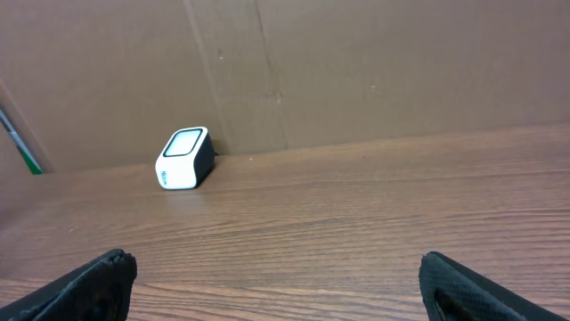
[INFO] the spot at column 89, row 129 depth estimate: 784 millimetres
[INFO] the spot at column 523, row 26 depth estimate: 466 millimetres
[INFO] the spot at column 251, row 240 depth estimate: 400 millimetres
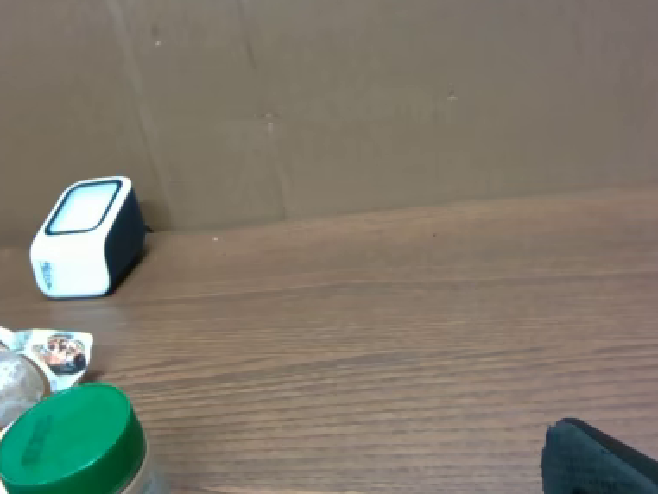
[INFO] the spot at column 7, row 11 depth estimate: 593 millimetres
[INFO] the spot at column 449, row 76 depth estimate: 563 millimetres
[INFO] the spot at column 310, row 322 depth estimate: 461 millimetres
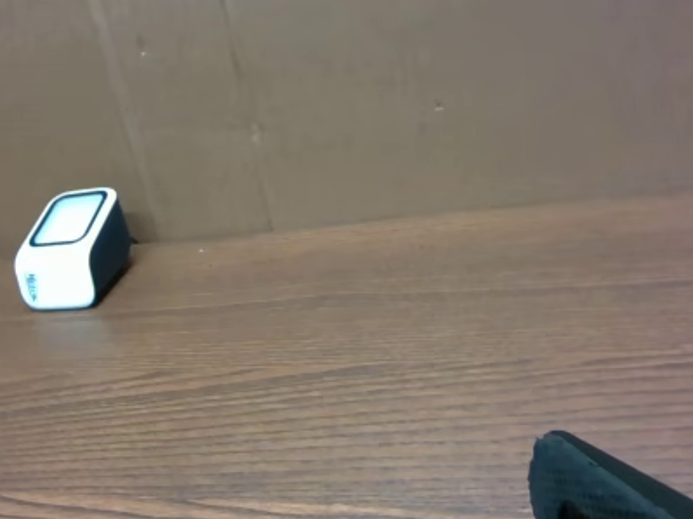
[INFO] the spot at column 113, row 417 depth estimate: 392 millimetres
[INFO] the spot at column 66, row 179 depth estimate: 653 millimetres
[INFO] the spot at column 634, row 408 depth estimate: 350 millimetres
